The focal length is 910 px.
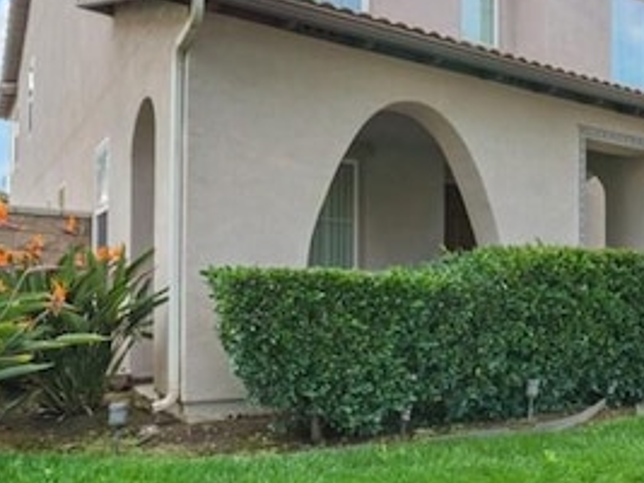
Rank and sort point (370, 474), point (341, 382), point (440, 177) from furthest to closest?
point (440, 177) > point (341, 382) > point (370, 474)

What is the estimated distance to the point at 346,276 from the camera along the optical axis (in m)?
7.58

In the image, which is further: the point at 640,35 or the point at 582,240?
the point at 640,35

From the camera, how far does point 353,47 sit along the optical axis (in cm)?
969

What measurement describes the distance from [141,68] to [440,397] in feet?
15.3

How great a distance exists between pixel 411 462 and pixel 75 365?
3.56 m

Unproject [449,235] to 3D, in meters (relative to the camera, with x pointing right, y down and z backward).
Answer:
(2.20, -0.10, -15.53)

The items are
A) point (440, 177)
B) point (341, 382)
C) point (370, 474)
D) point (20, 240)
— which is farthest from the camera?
point (440, 177)

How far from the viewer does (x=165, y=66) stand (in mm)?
9063

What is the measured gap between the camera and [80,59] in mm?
13897

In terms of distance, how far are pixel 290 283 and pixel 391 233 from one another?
7.09 meters

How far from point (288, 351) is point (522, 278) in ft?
8.04

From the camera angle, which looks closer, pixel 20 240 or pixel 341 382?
pixel 341 382

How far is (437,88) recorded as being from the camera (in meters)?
10.5

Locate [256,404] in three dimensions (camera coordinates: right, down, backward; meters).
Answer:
(-0.51, 1.34, -7.93)

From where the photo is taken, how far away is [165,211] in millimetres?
8933

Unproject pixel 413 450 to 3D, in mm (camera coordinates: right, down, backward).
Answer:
(705, 1560, -6942)

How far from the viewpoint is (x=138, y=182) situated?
10.5 meters

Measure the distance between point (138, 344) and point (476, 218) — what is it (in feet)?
13.6

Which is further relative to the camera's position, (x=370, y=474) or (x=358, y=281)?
(x=358, y=281)

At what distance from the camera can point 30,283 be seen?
886 centimetres

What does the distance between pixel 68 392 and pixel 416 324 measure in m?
3.18

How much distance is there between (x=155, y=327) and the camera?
362 inches
